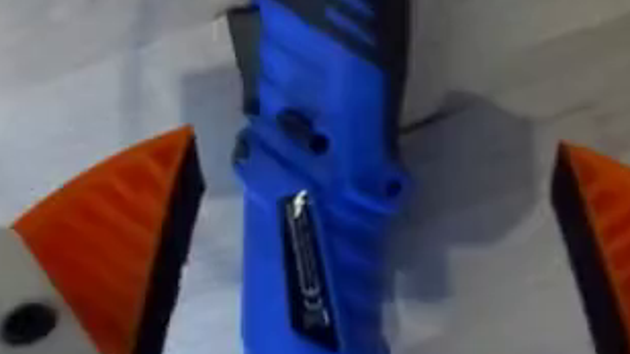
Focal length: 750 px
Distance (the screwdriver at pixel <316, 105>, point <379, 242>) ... 4.9 cm
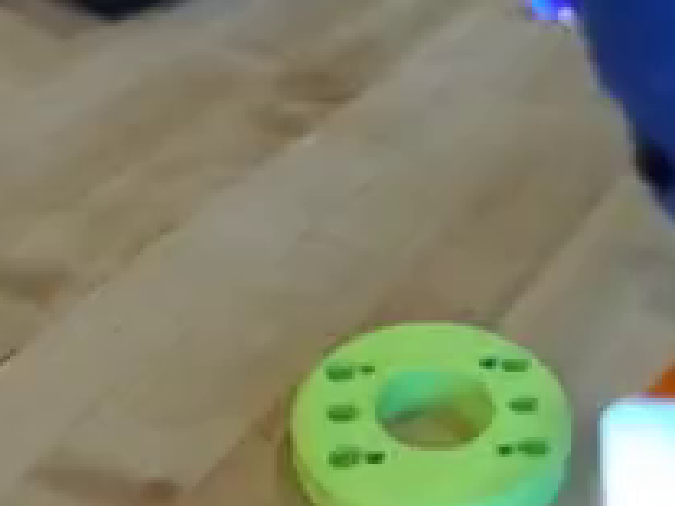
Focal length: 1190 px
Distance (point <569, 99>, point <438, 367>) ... 23.5 cm
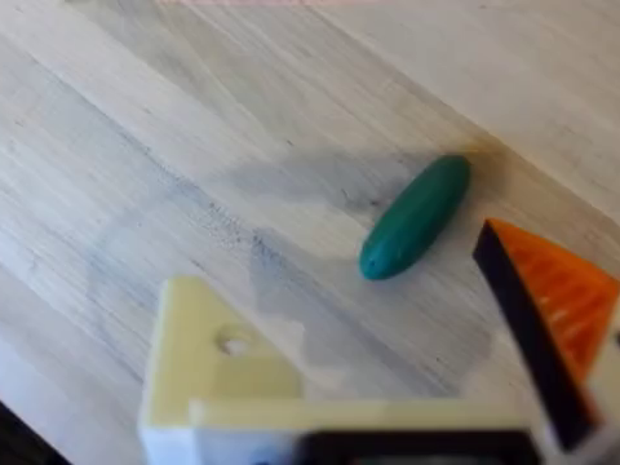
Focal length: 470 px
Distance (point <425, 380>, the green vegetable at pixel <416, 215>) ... 10.9 cm
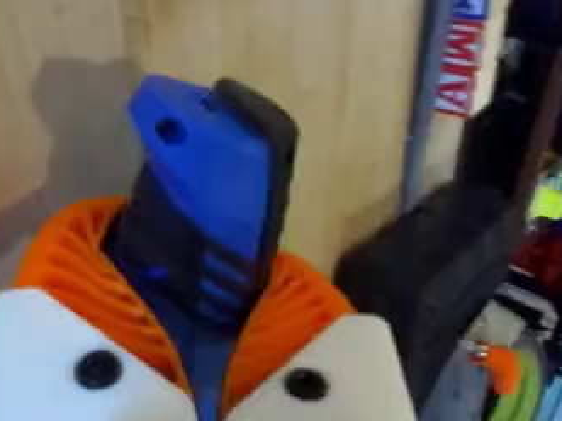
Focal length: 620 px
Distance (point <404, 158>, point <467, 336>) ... 12.4 cm
